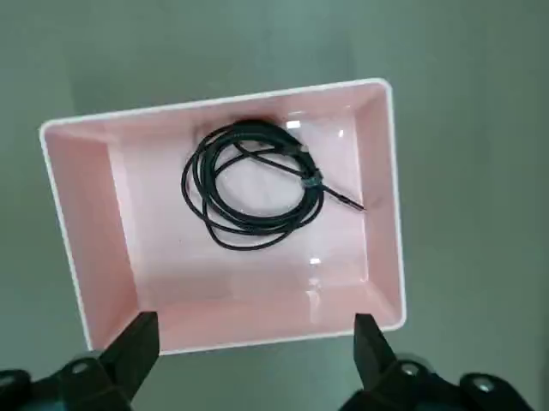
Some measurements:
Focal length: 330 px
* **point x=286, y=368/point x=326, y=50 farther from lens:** point x=286, y=368
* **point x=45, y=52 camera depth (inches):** 15
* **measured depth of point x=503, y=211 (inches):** 16
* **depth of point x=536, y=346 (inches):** 17
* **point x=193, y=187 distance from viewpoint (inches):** 16
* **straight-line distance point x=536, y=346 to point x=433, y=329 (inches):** 6
